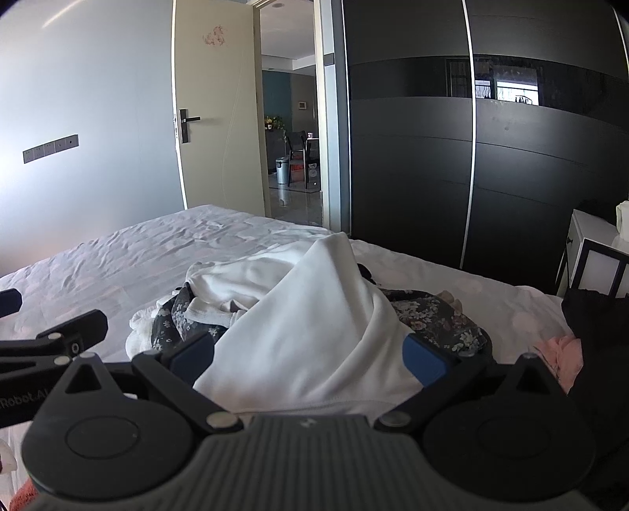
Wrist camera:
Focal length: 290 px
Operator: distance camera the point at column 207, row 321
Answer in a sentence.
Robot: It's about 1.1 ft away.
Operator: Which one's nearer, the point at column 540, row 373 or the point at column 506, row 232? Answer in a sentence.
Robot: I'd say the point at column 540, row 373.
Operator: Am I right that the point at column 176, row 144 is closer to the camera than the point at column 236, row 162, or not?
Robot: Yes
